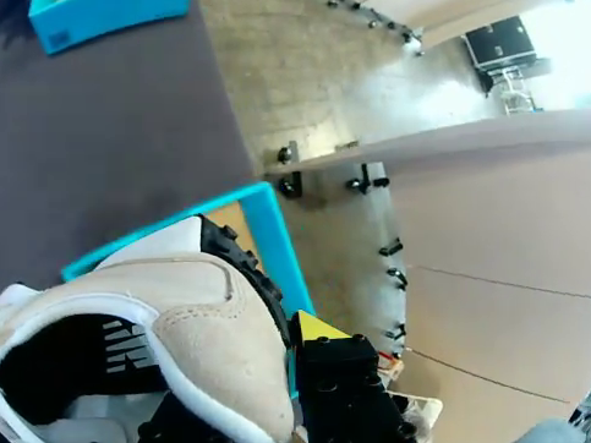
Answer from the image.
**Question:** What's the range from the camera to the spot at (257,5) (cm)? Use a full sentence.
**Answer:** The spot at (257,5) appears at a camera distance of 121.8 cm.

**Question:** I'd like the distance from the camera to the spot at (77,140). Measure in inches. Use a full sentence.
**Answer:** The distance from the camera to the spot at (77,140) is 12.0 in.

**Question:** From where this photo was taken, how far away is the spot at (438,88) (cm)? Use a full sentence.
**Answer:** The z-distance from the camera to the spot at (438,88) is 236.9 cm.

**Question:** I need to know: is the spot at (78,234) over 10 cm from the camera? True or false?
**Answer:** true

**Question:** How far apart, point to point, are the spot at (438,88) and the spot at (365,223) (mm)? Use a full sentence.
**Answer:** A straight line from the spot at (438,88) to the spot at (365,223) would be 2056 mm long.

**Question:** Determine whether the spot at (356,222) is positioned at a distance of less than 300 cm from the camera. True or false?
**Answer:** true

